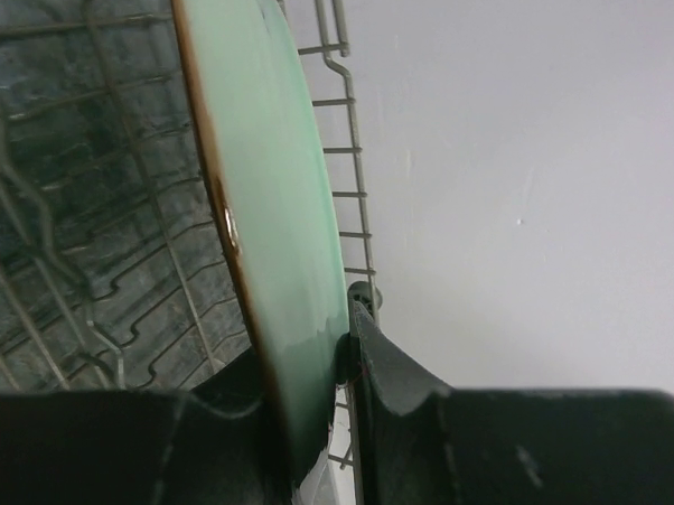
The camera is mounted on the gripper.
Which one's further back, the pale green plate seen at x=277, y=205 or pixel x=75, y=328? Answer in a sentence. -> Of the pair the pale green plate seen at x=277, y=205 and pixel x=75, y=328, the one farther out is pixel x=75, y=328.
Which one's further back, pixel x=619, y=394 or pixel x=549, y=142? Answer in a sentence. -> Of the pair pixel x=619, y=394 and pixel x=549, y=142, the one farther out is pixel x=549, y=142.
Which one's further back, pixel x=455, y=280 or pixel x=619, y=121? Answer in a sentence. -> Of the pair pixel x=455, y=280 and pixel x=619, y=121, the one farther out is pixel x=455, y=280.
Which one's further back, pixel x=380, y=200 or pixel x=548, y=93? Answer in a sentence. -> Of the pair pixel x=380, y=200 and pixel x=548, y=93, the one farther out is pixel x=380, y=200.
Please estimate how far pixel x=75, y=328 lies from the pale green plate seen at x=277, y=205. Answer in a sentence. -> Going straight from pixel x=75, y=328 to the pale green plate seen at x=277, y=205 covers 18.3 centimeters.
